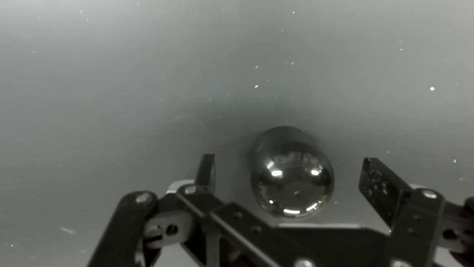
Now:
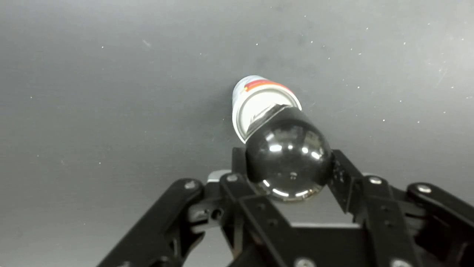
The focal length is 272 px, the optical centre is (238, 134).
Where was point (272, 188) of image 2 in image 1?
moved
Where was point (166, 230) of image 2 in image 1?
on the gripper
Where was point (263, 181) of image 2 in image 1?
moved
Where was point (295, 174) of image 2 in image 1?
moved
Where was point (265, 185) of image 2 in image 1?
moved
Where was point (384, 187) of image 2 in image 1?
on the gripper
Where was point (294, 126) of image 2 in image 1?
moved
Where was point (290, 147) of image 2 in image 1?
moved
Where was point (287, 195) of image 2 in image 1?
moved
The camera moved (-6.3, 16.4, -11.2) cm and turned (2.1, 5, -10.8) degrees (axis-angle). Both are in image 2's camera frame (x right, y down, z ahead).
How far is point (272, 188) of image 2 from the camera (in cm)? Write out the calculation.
Match in image 1: it moved, so can't triangulate
Depth by eye ≈ 15.1 cm
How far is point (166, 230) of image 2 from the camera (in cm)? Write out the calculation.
Match in image 1: it moves with the camera, so can't triangulate
Depth by eye ≈ 9.0 cm
